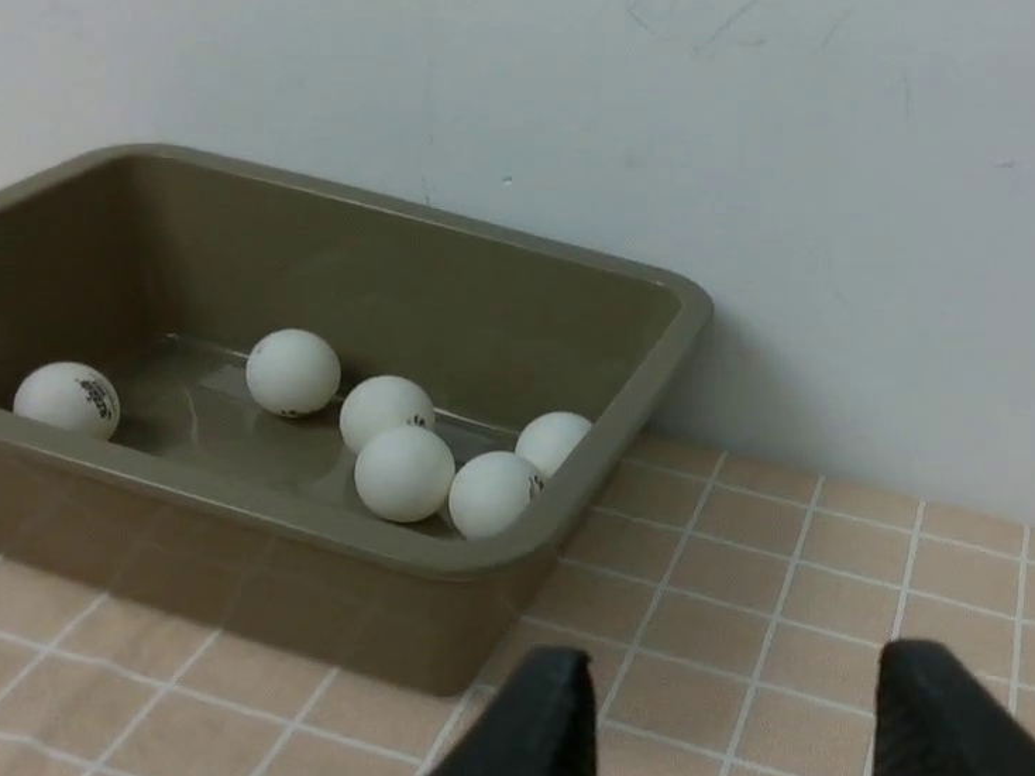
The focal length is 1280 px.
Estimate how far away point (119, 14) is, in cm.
58.7
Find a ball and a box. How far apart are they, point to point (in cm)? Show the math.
Ball: at (291, 370), depth: about 56.9 cm
Box: at (152, 253), depth: about 61.8 cm
Gap across the image: about 10.0 cm
Depth gap = 61.8 - 56.9 = 4.9 cm
Distance = sqrt(gap across the image^2 + depth gap^2) = sqrt(10.0^2 + 4.9^2) = 11.1 cm
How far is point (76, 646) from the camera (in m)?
0.458
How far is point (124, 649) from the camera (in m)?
0.460
